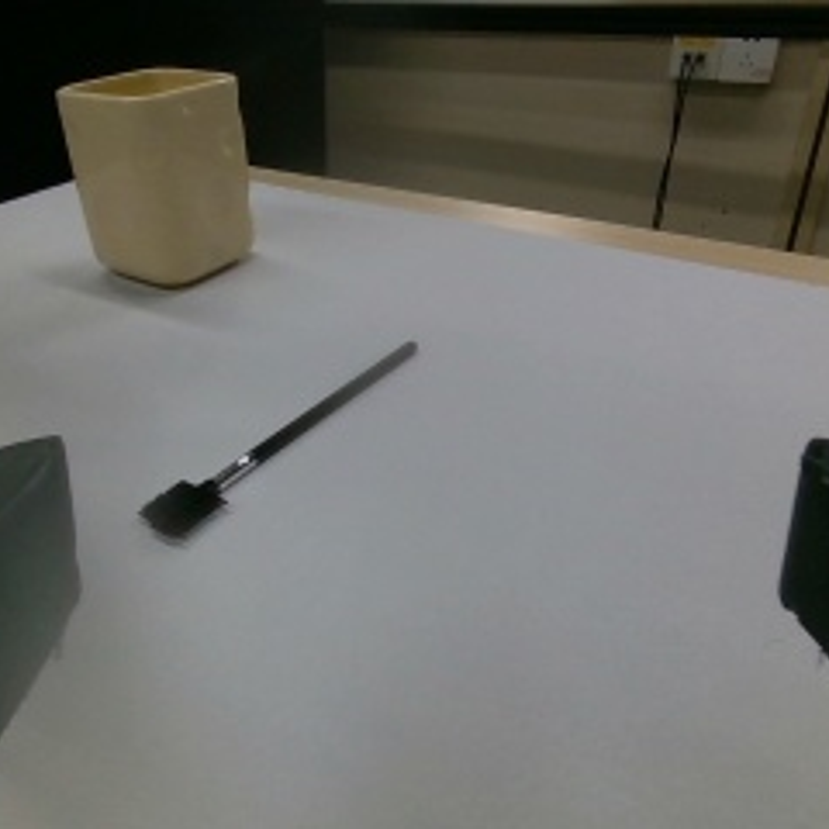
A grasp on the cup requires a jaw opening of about 3.9 in.
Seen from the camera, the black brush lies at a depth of 10.8 in.
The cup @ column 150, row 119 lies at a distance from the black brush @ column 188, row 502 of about 8.9 in.
